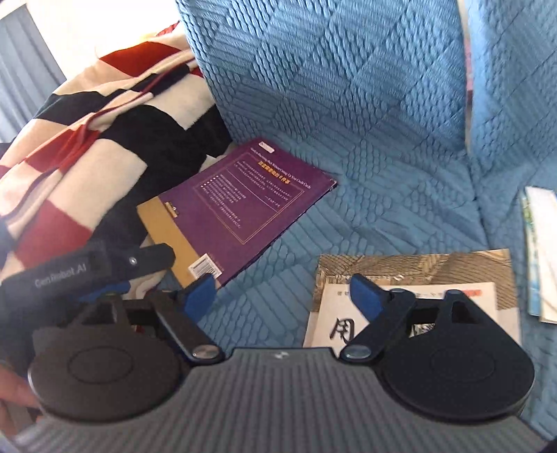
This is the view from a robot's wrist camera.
Give the depth of the purple book at (x=243, y=205) relative to the camera. (in inches)
=> 11.5
Guess how far the white-and-tan book at (x=435, y=278) is from the lens. (in inches)
=> 7.0
How far does the surface at (x=167, y=221) lie from the point of view of this shot in inches?
=> 11.0
what's the real distance the surface at (x=202, y=82) to the purple book at (x=243, y=205)
(in inches)
=> 8.7
Of the two, the surface at (x=171, y=212) and the surface at (x=125, y=80), which one is farther back?
=> surface at (x=125, y=80)
What is the depth value of the surface at (x=271, y=84) in inches?
=> 12.2
Report the depth value at the surface at (x=202, y=82). (in inches)
=> 13.7
